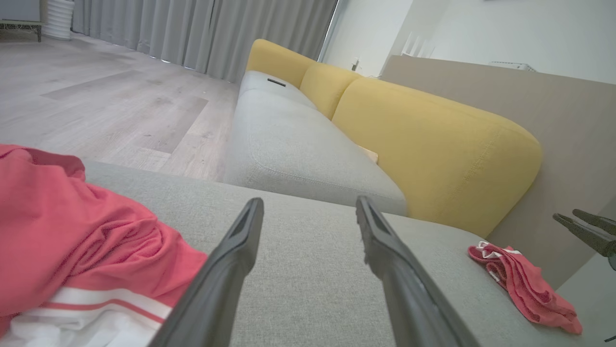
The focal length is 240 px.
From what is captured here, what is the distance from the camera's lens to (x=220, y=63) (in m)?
3.20

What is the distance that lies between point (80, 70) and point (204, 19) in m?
1.82

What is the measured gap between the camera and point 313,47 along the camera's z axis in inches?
131.97

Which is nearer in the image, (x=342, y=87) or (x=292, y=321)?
(x=292, y=321)

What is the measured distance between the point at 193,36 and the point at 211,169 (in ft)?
9.15

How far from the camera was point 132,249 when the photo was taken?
16.8cm

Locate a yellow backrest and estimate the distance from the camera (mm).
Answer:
(432, 149), 799 mm

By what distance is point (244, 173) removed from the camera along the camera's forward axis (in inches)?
23.87

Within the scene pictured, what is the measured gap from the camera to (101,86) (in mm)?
1511

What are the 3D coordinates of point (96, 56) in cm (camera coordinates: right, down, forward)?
(-196.6, -118.8, 208.0)

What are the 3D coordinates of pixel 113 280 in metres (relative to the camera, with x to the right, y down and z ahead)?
(-0.131, 0.065, 0.153)

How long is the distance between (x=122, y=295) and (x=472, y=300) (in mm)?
420

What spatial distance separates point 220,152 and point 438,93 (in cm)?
122.1

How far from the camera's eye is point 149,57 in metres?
2.81

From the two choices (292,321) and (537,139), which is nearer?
(292,321)

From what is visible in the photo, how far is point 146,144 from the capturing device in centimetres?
109.8

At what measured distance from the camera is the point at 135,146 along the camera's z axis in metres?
1.06

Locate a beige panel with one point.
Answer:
(554, 111)

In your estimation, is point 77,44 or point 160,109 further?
point 77,44
